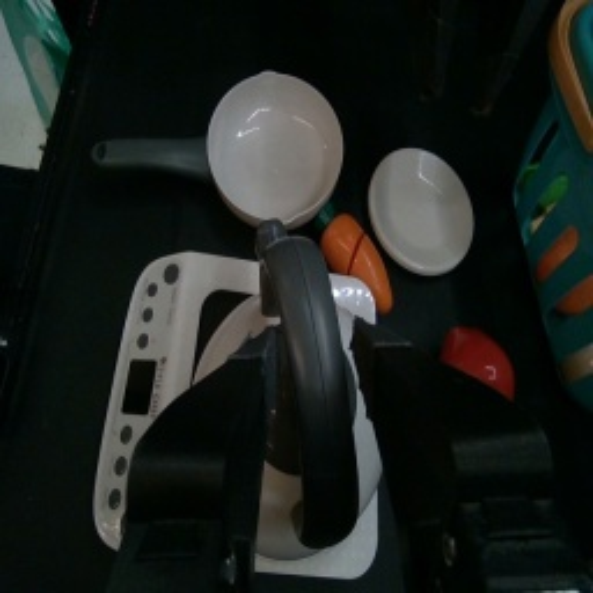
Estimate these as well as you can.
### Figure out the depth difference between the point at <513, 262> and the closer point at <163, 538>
The point at <513, 262> is farther by 26 cm.

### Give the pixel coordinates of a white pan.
<276, 147>

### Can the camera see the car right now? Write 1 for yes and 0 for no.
0

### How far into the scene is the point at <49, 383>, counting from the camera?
The point at <49, 383> sits about 26 cm away.

